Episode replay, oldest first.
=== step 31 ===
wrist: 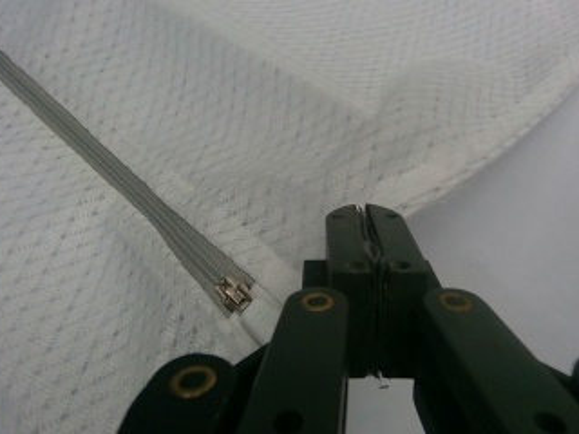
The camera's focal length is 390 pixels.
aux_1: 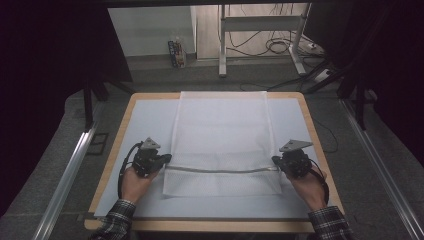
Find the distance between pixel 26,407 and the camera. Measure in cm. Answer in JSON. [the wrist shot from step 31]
{"result_cm": 12.3}
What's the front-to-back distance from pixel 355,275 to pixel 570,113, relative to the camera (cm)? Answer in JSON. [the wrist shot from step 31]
{"result_cm": 10.9}
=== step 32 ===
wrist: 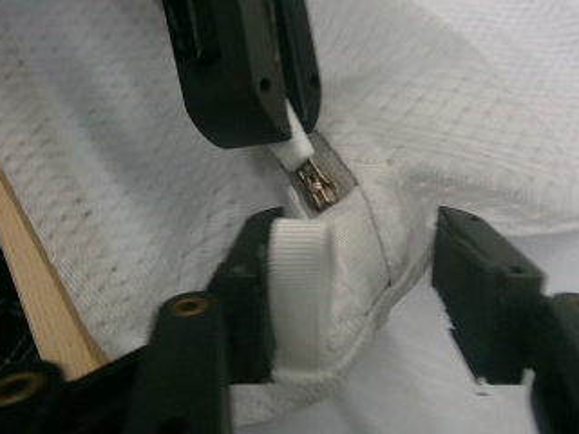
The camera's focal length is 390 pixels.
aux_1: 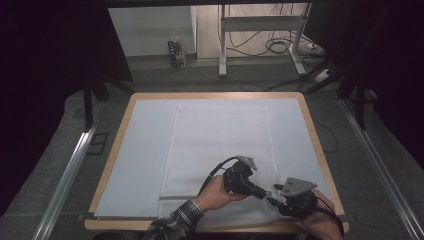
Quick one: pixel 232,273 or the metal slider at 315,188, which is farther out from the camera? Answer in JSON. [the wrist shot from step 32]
{"result": "metal slider at 315,188"}
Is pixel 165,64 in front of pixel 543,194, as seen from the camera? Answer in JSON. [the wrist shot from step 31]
{"result": false}
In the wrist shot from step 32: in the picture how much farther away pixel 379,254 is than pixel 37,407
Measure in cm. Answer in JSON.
{"result_cm": 7.7}
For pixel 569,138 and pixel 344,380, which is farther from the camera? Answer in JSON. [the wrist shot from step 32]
{"result": "pixel 569,138"}
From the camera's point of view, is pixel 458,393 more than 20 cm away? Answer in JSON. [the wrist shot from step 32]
{"result": false}
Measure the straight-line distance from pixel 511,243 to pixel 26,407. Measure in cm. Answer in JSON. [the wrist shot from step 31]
{"result_cm": 18.1}
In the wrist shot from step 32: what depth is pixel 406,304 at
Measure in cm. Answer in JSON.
{"result_cm": 14.3}
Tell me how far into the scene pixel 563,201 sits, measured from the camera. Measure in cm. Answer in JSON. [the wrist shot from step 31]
{"result_cm": 16.6}
